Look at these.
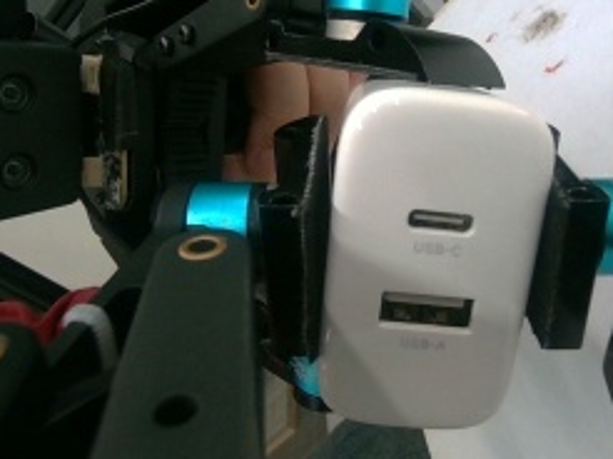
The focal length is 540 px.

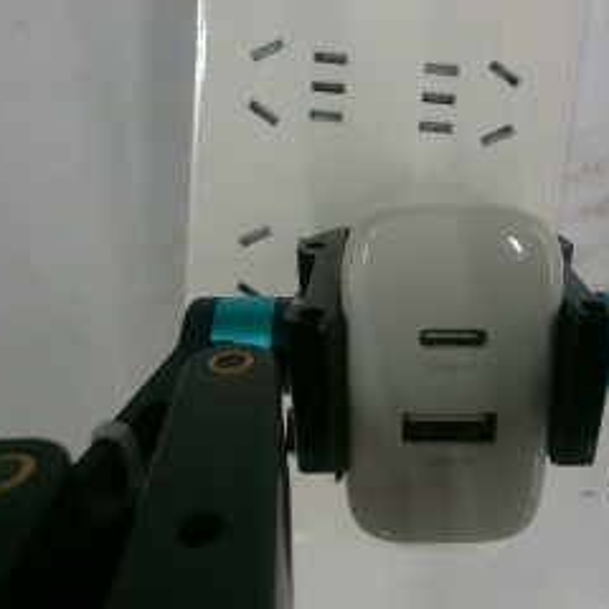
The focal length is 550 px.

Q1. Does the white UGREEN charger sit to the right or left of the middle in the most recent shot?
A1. Right

